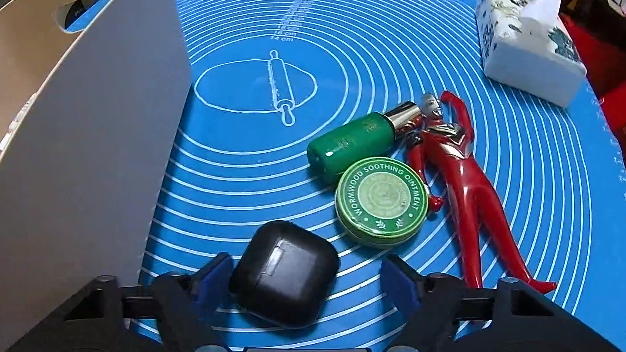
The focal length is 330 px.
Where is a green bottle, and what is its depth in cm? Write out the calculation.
Position in the image: (355, 143)
Edge pixels: (355, 119), (375, 156)
Apparent size = √((375 - 355)² + (156 - 119)²) = 42 px
Real size ≈ 2.5 cm
Distance = focal length × real size / apparent size = 330 × 2.5 / 42 = 19.6 cm
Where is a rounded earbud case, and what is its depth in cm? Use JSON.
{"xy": [284, 273], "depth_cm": 14.2}
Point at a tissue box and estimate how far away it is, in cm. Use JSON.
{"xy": [529, 54], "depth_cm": 20.3}
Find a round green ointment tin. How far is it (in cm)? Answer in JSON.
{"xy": [381, 202], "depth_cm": 16.5}
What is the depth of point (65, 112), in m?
0.086
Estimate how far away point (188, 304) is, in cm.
7.7
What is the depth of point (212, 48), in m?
0.272
